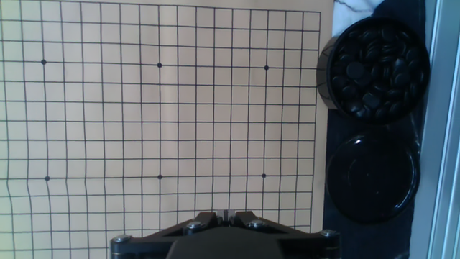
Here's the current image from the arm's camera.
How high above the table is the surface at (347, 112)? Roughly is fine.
3 centimetres

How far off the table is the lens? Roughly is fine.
41 centimetres

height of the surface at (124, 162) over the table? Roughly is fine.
0 centimetres

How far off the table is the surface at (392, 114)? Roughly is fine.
4 centimetres

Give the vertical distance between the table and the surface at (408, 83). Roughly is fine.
4 centimetres

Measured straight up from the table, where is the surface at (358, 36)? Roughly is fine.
4 centimetres

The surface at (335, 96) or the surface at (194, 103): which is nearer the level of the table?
the surface at (194, 103)

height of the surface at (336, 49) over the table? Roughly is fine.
4 centimetres

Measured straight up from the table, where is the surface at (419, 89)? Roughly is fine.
4 centimetres

